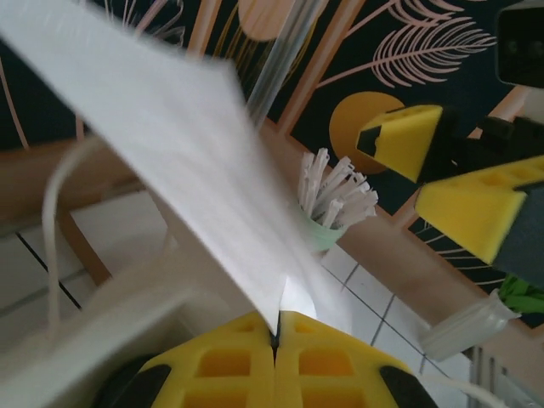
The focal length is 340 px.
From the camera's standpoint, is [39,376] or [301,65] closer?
[39,376]

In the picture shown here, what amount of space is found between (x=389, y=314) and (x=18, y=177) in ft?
2.242

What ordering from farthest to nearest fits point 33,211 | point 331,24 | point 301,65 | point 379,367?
point 301,65
point 331,24
point 33,211
point 379,367

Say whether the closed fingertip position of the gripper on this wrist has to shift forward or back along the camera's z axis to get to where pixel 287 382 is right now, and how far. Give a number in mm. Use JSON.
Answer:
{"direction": "back", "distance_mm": 34}

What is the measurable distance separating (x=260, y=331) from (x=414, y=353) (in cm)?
67.8

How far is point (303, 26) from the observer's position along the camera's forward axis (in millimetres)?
705

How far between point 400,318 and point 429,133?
0.556 metres

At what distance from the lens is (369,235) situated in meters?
0.795

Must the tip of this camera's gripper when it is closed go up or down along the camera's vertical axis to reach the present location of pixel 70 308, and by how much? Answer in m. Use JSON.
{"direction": "down", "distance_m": 0.098}

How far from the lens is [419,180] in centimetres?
26.1

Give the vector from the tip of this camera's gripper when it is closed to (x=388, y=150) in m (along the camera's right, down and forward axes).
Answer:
(0.085, -0.074, 0.151)

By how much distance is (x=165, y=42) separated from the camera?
49.1 centimetres

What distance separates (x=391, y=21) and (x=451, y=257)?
0.492 meters

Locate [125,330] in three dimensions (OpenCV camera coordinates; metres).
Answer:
(-0.115, 0.099, 0.265)

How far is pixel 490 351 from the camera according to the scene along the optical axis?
72.8 centimetres

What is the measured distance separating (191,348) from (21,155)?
0.486 m

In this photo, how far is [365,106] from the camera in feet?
2.321

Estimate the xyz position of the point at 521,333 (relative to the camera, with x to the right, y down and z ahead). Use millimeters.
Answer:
(517, 263, 685)

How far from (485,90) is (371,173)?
258 mm

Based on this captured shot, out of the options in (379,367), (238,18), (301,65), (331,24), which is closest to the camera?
(379,367)

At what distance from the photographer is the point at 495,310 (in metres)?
0.556

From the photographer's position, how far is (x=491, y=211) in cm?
14.0

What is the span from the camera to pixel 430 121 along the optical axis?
23.8cm

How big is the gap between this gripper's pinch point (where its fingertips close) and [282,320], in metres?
0.012

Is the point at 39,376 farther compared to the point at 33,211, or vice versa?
the point at 33,211

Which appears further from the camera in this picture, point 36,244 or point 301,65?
point 301,65

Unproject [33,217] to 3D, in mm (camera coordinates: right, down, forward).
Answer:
(-352, 17, 494)
